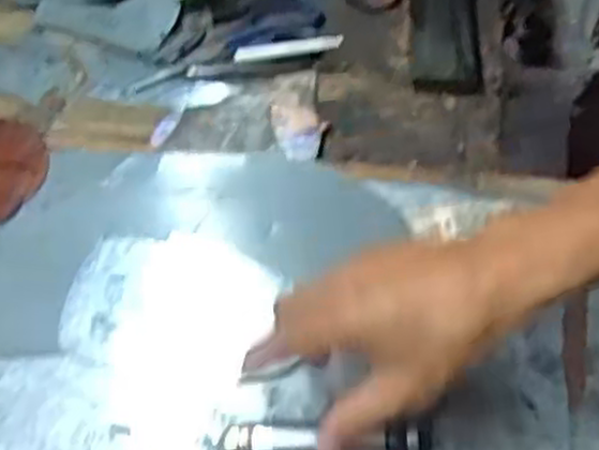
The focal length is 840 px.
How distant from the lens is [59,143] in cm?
63.7

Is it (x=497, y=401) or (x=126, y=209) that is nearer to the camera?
(x=497, y=401)

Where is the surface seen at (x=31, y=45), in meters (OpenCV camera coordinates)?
(-0.235, -0.157, 0.717)

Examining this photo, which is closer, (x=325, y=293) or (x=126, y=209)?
(x=325, y=293)

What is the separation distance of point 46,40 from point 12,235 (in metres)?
0.222

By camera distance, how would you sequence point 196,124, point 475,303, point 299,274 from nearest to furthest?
point 475,303 < point 299,274 < point 196,124

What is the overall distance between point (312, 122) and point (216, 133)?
7.5 cm

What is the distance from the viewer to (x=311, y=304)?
42.9cm

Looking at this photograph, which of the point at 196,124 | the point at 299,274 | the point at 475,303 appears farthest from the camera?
the point at 196,124

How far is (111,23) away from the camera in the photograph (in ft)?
2.339

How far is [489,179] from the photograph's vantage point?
22.50 inches

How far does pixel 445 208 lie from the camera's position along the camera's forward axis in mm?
560

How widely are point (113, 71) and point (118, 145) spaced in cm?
9.4

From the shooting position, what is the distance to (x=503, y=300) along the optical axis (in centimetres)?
40.6

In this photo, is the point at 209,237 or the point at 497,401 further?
the point at 209,237

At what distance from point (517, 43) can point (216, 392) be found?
29.33 inches

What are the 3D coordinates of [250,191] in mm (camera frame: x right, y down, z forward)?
(-35, -24, 586)

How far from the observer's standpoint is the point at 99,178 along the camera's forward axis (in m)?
0.593

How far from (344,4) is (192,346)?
357 mm

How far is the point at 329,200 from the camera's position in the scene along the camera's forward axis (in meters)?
0.578

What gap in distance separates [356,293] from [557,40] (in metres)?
0.734

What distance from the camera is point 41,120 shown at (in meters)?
0.674

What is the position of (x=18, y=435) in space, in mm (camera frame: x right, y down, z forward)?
(-167, 125, 501)
